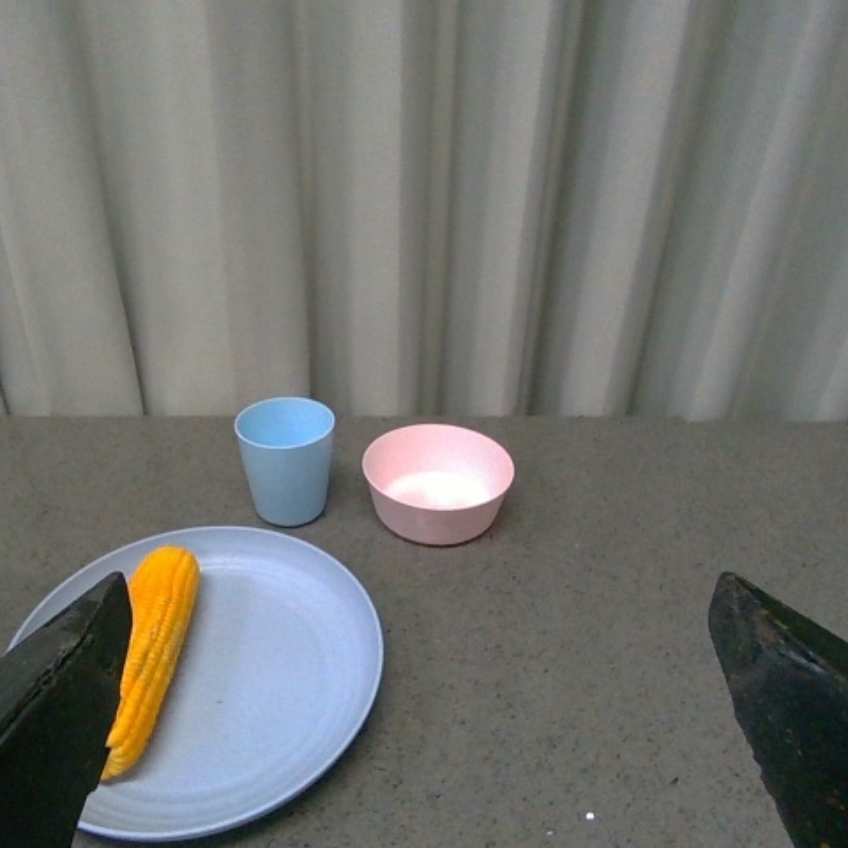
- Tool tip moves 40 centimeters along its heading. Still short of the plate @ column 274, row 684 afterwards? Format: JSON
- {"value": false}
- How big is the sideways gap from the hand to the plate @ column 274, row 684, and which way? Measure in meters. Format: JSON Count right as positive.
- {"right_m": -0.053}
